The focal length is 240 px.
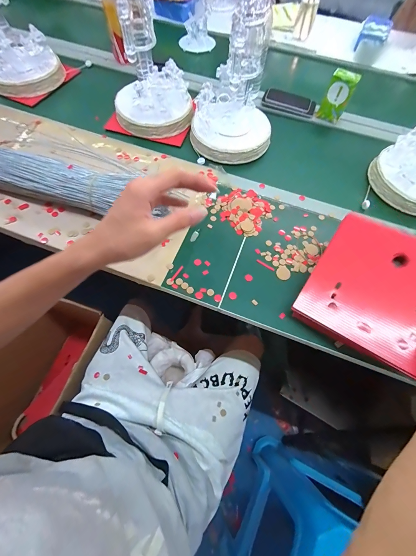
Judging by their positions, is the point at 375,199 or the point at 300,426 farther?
the point at 300,426

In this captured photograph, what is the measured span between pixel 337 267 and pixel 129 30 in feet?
2.066

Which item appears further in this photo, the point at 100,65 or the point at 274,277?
the point at 100,65

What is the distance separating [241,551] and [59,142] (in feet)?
4.134

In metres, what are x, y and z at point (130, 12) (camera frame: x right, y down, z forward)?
(-0.153, -0.521, 0.474)

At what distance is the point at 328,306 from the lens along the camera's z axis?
0.412 metres

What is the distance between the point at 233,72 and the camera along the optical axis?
0.488 m

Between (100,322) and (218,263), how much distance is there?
0.443 m

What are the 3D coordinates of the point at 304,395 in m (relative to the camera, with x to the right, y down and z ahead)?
(0.373, 0.454, 0.934)

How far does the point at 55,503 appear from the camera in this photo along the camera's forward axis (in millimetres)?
217

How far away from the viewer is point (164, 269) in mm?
479

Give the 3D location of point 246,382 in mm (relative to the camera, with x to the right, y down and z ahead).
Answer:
(96, 255, 592)

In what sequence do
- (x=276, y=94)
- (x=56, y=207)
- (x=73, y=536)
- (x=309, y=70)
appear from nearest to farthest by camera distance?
1. (x=73, y=536)
2. (x=56, y=207)
3. (x=276, y=94)
4. (x=309, y=70)

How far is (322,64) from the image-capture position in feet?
2.983

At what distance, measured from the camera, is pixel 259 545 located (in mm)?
872

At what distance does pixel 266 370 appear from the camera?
1.003 metres

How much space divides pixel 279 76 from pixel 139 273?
1.042 m

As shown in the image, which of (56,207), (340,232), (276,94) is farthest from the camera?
(276,94)

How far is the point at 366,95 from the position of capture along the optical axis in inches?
37.53

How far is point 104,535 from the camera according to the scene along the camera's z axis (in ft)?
0.708

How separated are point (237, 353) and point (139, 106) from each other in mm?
677

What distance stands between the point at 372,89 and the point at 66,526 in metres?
1.396

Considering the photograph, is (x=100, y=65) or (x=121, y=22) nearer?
(x=121, y=22)
